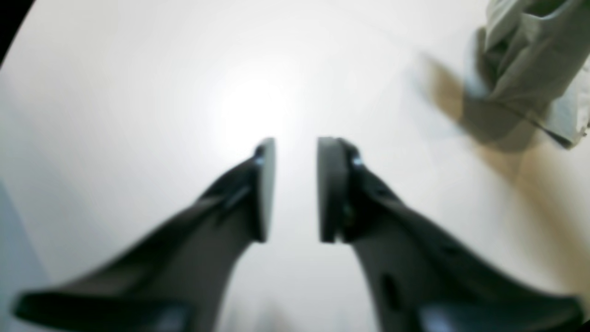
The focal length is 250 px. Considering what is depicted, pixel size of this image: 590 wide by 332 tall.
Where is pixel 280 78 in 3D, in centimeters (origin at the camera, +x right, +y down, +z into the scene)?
(-2.4, -10.7, 29.7)

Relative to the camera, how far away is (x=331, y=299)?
0.227 meters

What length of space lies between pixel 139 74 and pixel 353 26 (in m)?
0.281

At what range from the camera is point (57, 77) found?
9.79 inches

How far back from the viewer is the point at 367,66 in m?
0.332

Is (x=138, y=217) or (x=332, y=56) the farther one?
(x=332, y=56)

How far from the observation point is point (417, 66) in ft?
1.156

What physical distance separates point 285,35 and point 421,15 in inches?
9.22

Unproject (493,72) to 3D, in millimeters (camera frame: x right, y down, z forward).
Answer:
(298, -147, 381)

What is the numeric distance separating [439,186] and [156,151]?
12.07 inches

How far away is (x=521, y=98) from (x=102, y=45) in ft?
1.711

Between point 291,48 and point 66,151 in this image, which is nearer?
point 66,151

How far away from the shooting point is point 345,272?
0.779 ft

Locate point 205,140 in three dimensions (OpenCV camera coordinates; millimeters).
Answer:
(-96, -28, 255)

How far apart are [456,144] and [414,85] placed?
95 mm

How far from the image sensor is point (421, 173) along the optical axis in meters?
0.292

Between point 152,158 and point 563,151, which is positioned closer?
point 152,158

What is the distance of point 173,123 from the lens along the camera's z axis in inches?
10.03

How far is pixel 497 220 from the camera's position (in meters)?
0.290

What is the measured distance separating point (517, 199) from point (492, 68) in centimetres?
20.9

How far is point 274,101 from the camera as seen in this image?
285 millimetres
